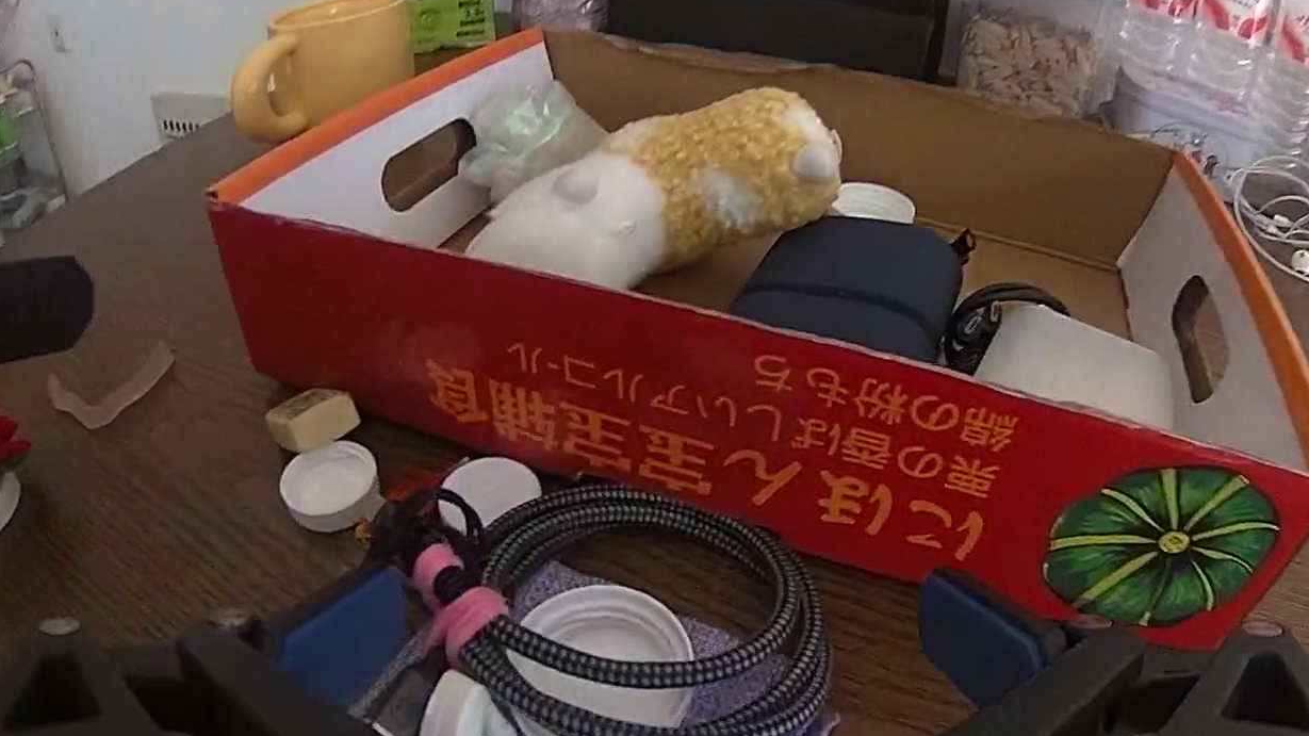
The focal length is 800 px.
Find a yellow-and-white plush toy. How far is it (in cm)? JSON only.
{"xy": [675, 189], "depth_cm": 27.3}
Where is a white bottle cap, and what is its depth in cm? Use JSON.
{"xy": [327, 487], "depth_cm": 21.4}
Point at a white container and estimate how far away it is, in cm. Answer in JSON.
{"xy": [1167, 112], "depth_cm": 42.1}
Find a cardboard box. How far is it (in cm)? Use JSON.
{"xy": [895, 468], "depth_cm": 17.5}
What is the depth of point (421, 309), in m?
0.201
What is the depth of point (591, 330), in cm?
18.3
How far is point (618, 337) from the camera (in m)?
0.181
